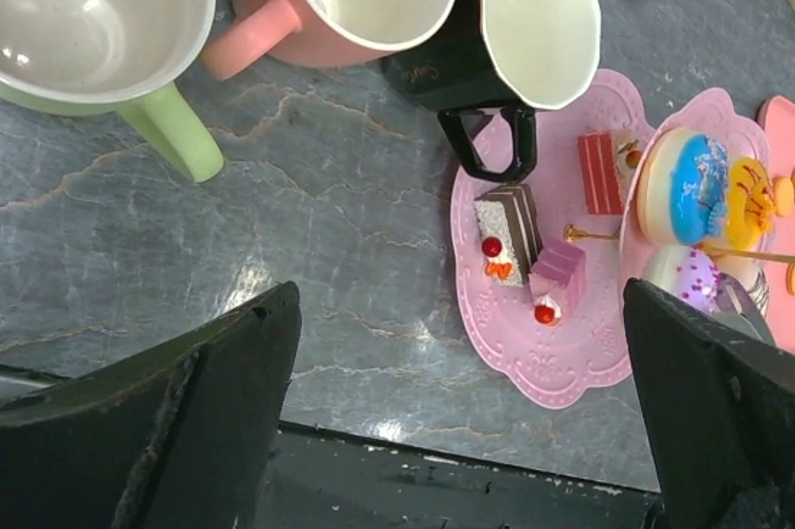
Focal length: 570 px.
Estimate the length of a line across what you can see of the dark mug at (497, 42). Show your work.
Real span ≈ 7.4 cm
Endpoints: (454, 7), (570, 102)
Span in the image = √((570 - 454)² + (102 - 7)²) = 150 px
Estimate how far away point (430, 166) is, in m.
0.371
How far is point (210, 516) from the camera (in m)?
0.098
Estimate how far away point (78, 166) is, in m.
0.252
